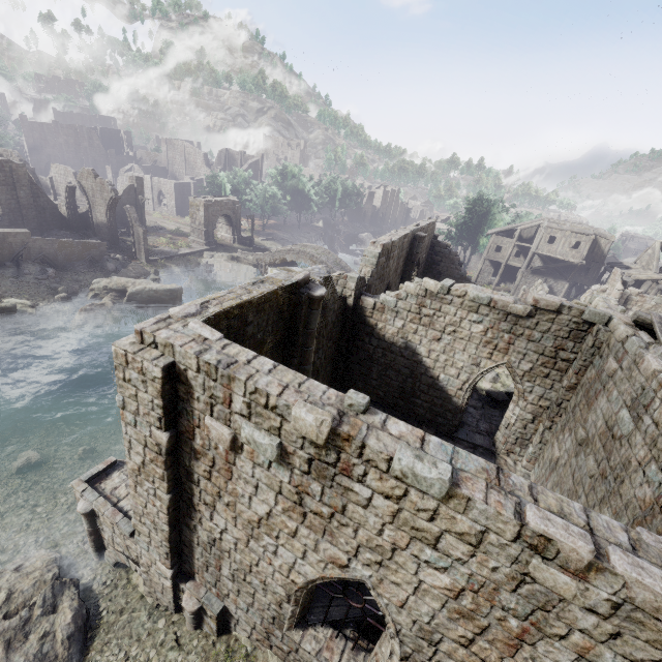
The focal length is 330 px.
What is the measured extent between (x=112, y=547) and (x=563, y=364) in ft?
53.5

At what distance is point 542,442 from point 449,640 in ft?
33.1

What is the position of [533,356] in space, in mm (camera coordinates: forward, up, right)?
(12195, -934, 7451)

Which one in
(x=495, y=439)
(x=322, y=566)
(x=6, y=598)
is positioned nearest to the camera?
(x=322, y=566)

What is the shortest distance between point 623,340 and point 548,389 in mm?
3415

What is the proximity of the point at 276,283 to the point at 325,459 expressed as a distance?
5.35 metres

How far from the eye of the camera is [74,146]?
71875 mm

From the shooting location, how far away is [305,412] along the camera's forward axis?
181 inches

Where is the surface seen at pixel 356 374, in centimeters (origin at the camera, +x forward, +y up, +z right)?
(1595, -212, 122)

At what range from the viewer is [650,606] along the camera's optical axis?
337 centimetres

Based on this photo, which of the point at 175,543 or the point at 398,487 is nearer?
the point at 398,487

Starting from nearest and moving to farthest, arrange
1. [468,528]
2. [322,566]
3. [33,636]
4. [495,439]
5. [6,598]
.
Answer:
[468,528] < [322,566] < [33,636] < [6,598] < [495,439]

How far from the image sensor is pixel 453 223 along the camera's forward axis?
171 feet

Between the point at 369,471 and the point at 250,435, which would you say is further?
the point at 250,435

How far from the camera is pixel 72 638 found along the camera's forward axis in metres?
8.60

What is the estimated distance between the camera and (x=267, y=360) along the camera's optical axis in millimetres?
5656

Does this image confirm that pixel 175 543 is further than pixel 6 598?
No

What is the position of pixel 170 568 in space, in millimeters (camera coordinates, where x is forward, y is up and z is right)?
(8250, -5917, -4009)

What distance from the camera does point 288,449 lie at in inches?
203

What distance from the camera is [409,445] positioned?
14.6 feet

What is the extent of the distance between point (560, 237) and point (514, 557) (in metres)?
41.4

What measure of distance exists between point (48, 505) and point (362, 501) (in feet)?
48.8

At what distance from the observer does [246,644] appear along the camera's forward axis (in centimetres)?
821
